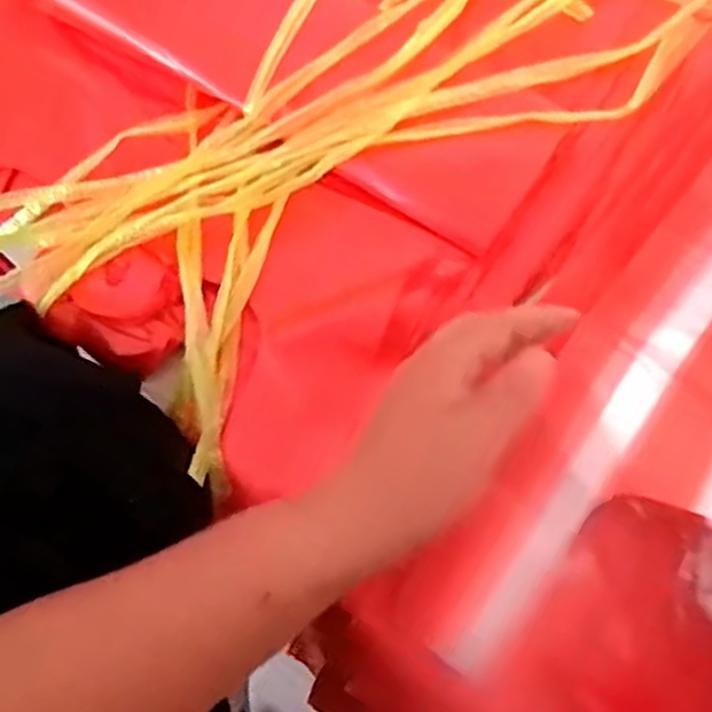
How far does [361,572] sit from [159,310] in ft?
0.680

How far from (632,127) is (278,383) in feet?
0.900

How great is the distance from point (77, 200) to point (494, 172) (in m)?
0.254

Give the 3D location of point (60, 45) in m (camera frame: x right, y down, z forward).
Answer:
(-0.185, -0.194, 0.492)

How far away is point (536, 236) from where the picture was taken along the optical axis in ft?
1.717

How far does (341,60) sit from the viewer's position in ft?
1.661

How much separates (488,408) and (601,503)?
11.3 centimetres

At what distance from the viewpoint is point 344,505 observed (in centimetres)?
35.4

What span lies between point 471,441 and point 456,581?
4.41 inches

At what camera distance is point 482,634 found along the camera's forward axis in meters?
0.435

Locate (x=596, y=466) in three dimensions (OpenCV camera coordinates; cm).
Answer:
(12.5, 5.8, 44.2)

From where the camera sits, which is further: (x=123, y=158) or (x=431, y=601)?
(x=123, y=158)

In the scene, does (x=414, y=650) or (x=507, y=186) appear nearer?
(x=414, y=650)

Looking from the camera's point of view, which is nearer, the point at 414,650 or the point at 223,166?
the point at 414,650

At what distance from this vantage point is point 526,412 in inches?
14.40

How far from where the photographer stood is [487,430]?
365mm

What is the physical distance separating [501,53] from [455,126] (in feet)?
0.211

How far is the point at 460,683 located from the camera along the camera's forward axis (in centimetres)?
43.0

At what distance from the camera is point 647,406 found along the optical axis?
1.500 ft

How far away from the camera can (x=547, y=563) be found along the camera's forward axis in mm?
437

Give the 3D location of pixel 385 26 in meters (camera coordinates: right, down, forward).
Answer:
(0.017, -0.209, 0.521)
